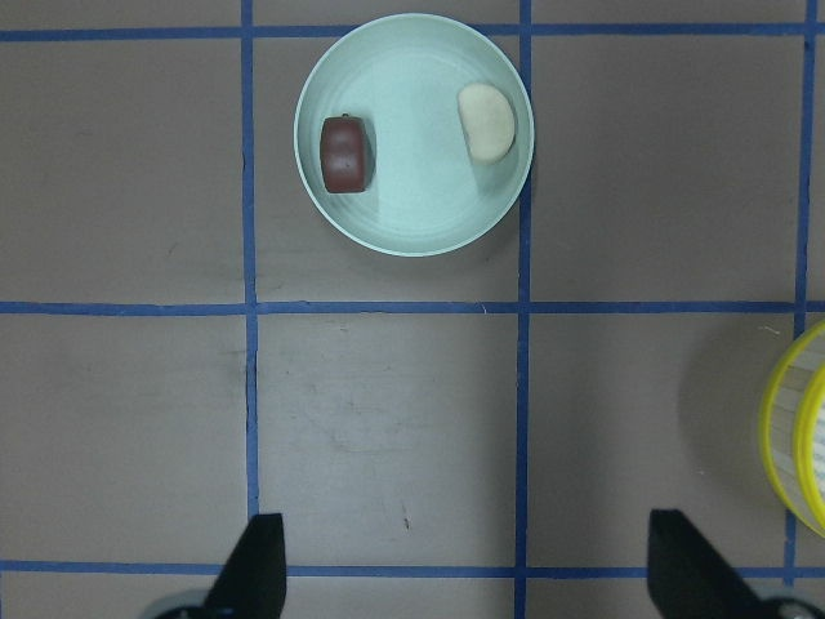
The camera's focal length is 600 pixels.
Q1. Suppose the cream bun at (487, 123) slid a tiny bit right within the picture. Would its on-screen distance from the brown bun at (344, 152) grow?
A1. Yes.

Q2. Would a leftward sideways sweep of the gripper, in the camera's view, be the direction that could clip the brown bun at (344, 152)?
A2. Yes.

Q3. Would it be wrong to say the gripper is to the left of the cream bun at (487, 123) in the wrist camera image?
A3. No.

